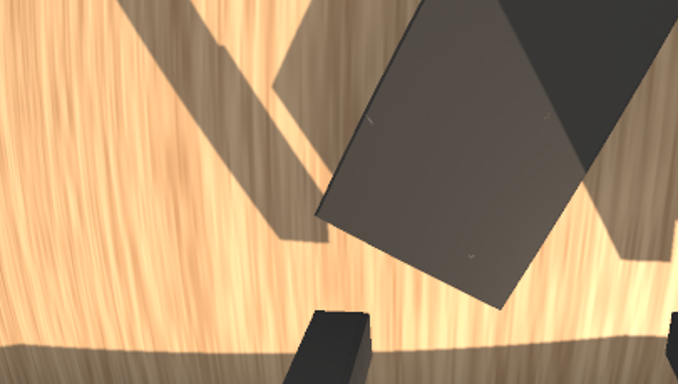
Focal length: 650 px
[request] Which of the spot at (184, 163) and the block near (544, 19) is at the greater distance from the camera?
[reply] the spot at (184, 163)
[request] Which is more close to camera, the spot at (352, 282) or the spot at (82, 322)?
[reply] the spot at (352, 282)
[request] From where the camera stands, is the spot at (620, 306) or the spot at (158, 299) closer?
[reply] the spot at (620, 306)
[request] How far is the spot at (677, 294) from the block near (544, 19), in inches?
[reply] about 2.7 in
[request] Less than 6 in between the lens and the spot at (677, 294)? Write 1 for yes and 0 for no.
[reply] 1
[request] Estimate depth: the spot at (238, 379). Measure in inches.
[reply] about 6.2 in
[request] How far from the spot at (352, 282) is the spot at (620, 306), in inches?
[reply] about 2.3 in
